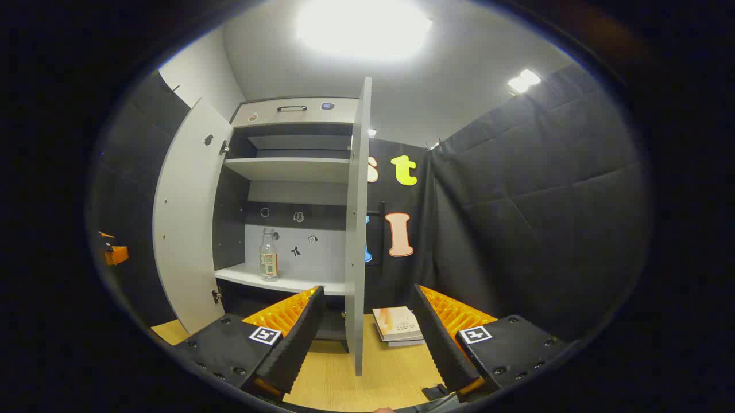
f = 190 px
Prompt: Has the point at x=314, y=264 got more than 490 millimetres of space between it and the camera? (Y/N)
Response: Y

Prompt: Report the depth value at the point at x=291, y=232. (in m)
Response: 0.764 metres

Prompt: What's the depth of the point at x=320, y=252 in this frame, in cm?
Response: 77.6 centimetres

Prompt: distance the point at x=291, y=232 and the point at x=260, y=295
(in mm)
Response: 383 millimetres

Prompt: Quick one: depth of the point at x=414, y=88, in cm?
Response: 155.3 centimetres

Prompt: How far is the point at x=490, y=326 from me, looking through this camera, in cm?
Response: 6.2 centimetres

